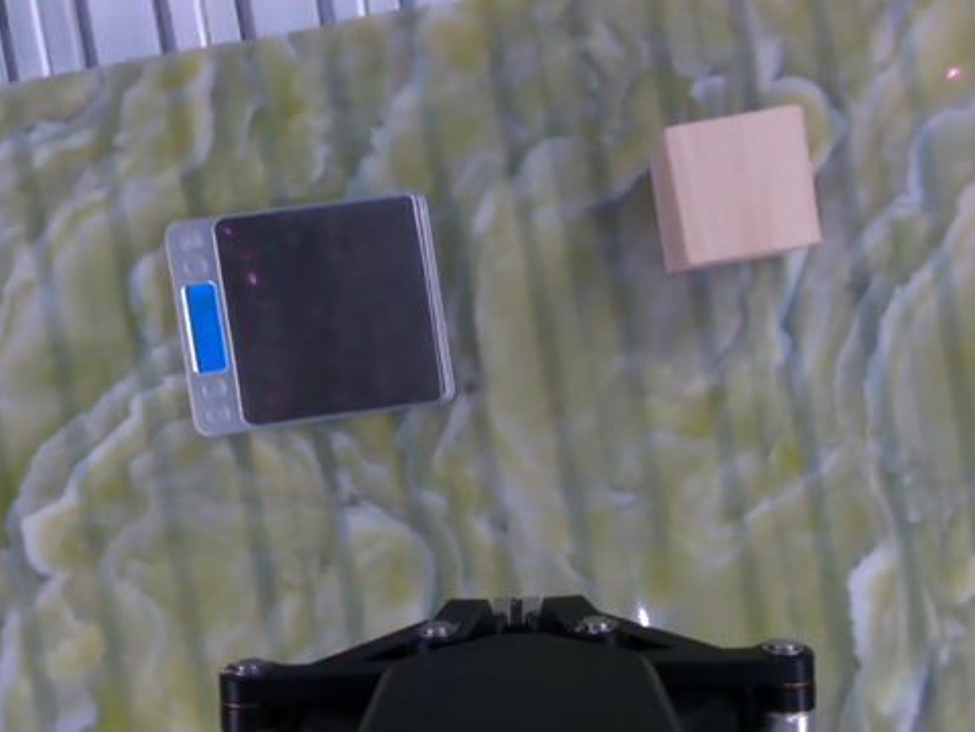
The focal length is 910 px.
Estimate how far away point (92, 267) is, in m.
0.456
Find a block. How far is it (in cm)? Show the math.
Pixel: (730, 161)
Edges: (722, 119), (747, 259)
Size in the image = √((747 − 722)² + (259 − 119)²) = 142 px
True size ≈ 6.2 cm
Distance = focal length × true size / size in the image = 910 × 6.2 / 142 = 39.7 cm
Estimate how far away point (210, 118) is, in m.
0.454
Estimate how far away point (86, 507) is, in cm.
46.0
